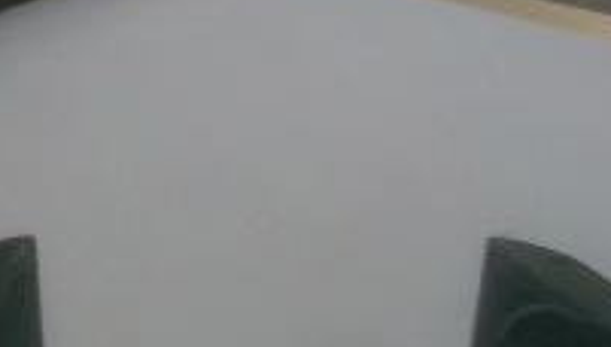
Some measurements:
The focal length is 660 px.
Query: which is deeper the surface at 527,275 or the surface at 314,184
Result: surface at 314,184
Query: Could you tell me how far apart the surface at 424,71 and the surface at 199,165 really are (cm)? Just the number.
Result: 14
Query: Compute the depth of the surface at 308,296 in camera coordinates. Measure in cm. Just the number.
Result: 24
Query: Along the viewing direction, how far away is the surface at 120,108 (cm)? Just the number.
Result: 36
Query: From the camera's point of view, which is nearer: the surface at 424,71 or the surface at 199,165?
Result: surface at 199,165
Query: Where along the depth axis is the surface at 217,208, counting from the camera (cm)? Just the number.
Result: 28
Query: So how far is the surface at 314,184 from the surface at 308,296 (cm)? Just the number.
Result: 7
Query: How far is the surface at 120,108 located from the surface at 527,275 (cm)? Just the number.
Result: 30
